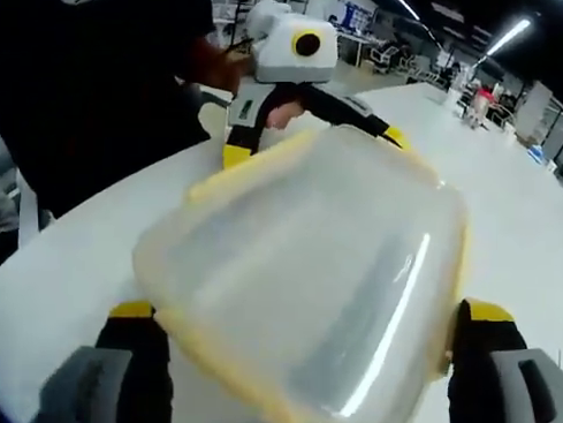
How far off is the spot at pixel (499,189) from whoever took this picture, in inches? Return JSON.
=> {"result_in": 14.3}
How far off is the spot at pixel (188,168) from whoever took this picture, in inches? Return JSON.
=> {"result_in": 9.6}
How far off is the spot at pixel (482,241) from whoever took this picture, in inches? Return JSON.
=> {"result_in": 9.5}
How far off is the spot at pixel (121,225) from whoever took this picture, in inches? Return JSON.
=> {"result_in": 7.1}
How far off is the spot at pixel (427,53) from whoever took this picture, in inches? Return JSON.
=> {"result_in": 169.3}
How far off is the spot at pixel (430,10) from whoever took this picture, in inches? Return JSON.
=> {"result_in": 141.1}
